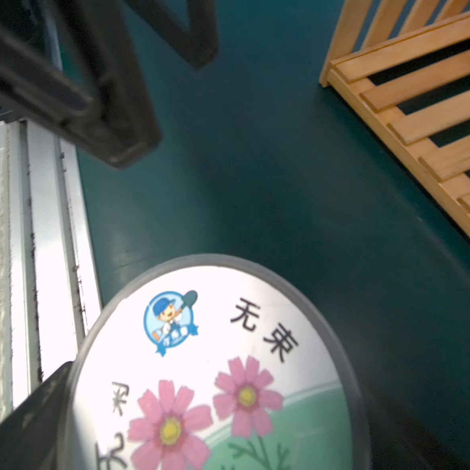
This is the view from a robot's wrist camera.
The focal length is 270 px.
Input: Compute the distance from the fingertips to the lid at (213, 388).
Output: 2.0 cm
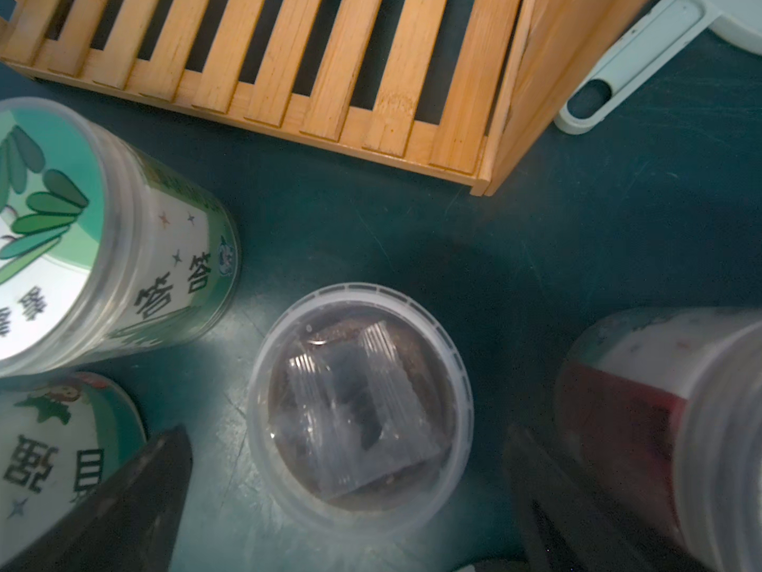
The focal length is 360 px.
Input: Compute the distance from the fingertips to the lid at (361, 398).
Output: 2.0 cm
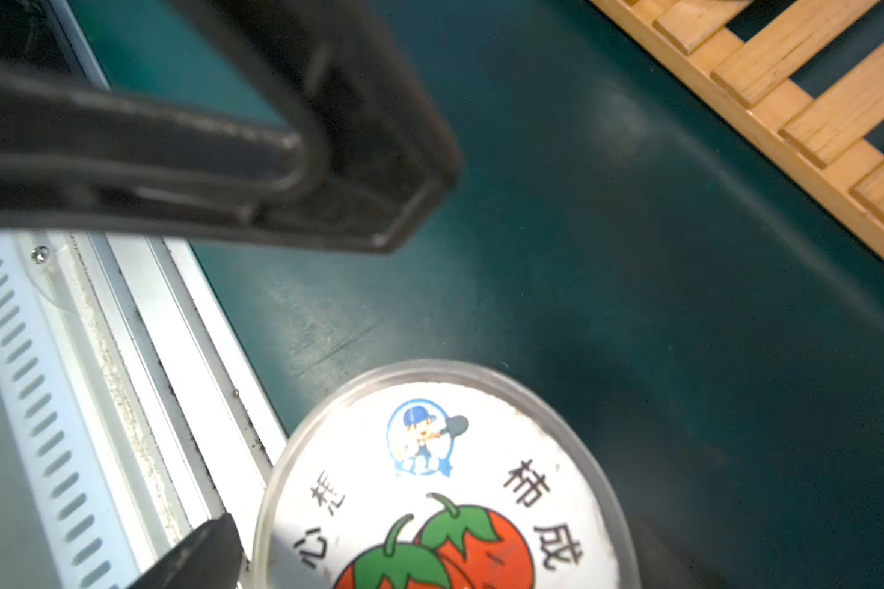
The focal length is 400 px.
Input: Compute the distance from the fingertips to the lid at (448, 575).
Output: 1.3 cm
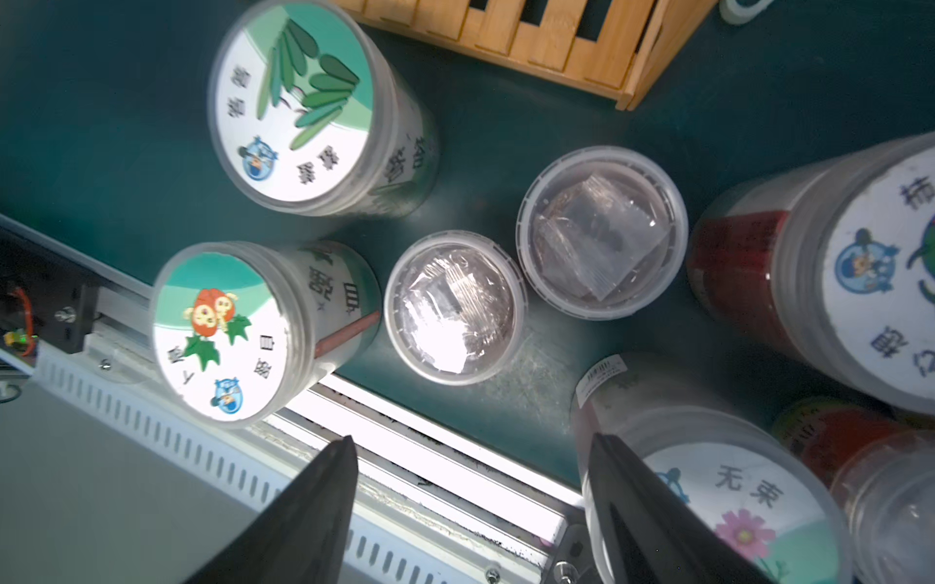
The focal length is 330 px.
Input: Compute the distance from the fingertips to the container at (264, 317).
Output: 11.4 cm
